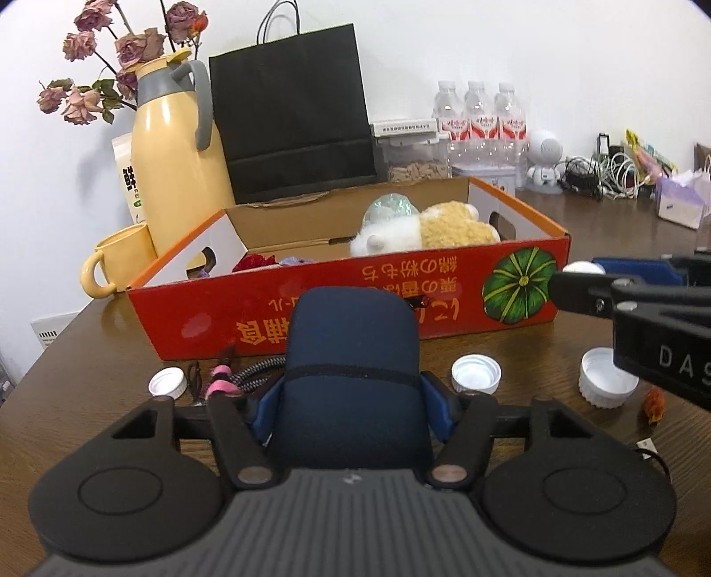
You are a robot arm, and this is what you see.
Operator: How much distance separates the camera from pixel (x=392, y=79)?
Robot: 21.1in
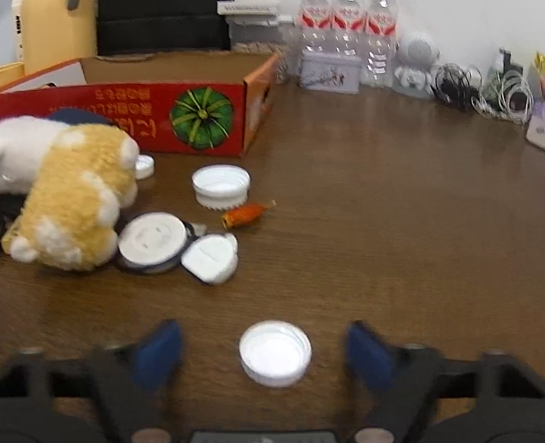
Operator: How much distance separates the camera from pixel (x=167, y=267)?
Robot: 8.0in
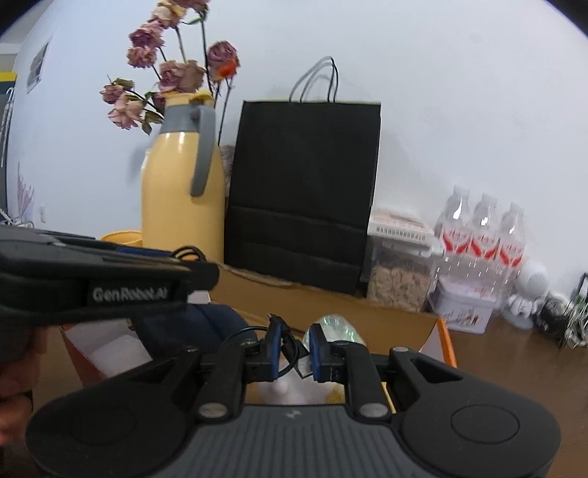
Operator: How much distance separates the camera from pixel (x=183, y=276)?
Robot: 4.1in
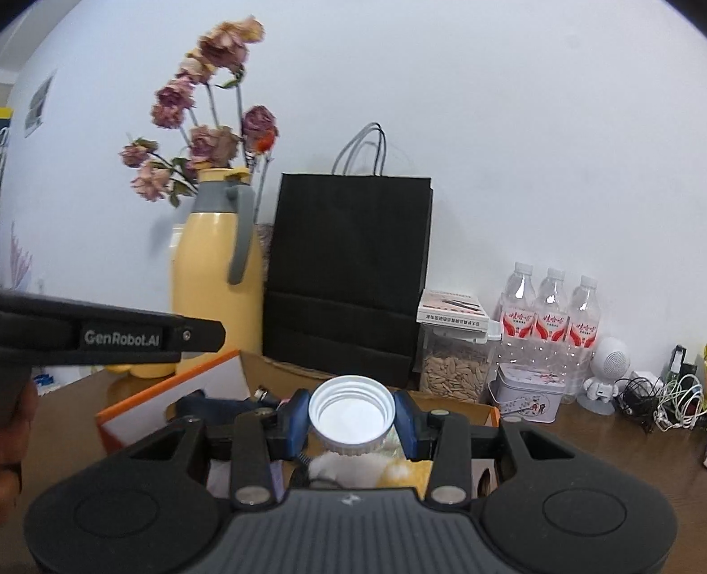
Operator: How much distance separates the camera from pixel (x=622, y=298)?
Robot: 18.7in
